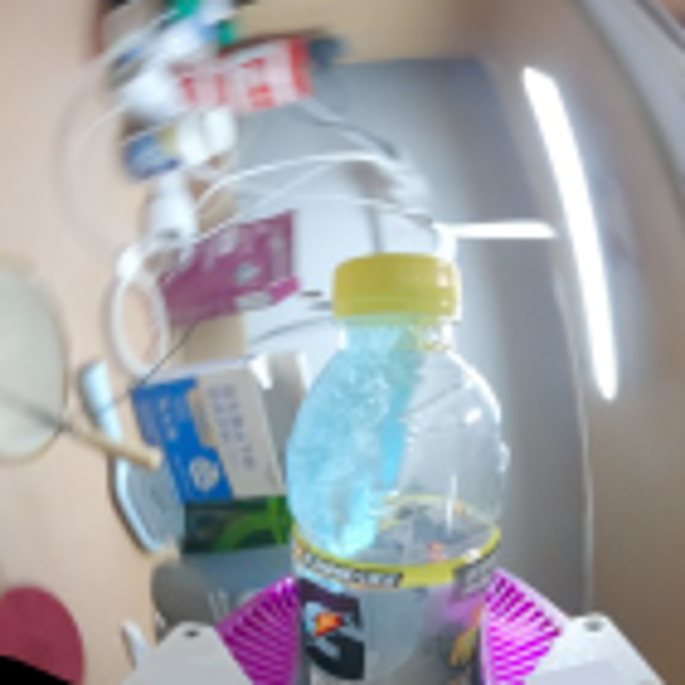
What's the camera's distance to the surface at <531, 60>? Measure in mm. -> 379 millimeters
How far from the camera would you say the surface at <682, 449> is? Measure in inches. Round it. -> 10 inches
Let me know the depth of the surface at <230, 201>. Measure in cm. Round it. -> 52 centimeters
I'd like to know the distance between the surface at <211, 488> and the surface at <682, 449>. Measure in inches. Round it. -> 16 inches
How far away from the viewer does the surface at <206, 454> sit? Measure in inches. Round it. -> 14 inches
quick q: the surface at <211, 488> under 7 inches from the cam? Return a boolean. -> false
